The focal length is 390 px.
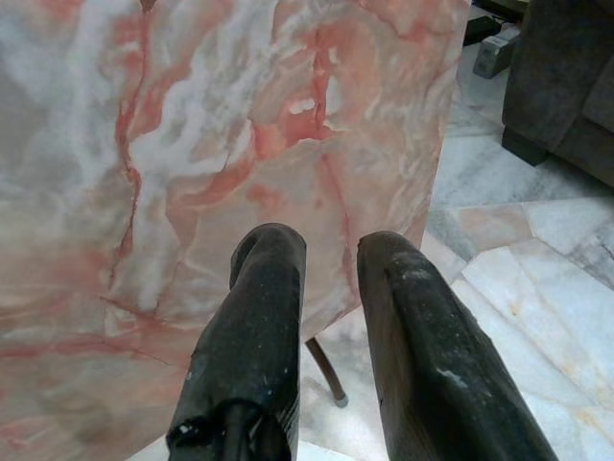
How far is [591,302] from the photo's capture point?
86.4 cm

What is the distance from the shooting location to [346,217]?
17.99 inches

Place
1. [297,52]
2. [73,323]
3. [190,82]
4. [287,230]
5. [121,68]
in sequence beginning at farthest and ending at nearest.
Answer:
[73,323] > [297,52] > [190,82] > [121,68] > [287,230]

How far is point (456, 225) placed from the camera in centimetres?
101.4

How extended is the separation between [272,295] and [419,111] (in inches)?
15.20

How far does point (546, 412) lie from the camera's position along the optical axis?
0.741 m

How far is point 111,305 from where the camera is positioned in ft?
1.122

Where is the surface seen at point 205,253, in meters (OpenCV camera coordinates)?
(-0.089, 0.030, 0.364)

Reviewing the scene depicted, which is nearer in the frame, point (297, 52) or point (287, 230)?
point (287, 230)

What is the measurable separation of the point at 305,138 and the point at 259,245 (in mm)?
271

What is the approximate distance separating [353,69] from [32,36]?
21.9 cm

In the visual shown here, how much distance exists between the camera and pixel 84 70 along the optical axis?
0.218 m

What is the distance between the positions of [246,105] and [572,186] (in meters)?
1.097

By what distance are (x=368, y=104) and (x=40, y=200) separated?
26.9 cm

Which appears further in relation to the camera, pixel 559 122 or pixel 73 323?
pixel 559 122

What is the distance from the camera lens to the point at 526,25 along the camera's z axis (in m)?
0.913

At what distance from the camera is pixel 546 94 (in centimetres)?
95.0

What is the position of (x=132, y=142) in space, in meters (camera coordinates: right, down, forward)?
(-0.111, -0.051, 0.259)

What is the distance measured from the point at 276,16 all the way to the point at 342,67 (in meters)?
0.076

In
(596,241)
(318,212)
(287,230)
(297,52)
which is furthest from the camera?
(596,241)

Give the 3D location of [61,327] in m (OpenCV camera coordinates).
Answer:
(-0.200, 0.090, 0.328)

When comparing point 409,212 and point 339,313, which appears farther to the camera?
point 339,313

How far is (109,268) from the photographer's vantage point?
0.315m
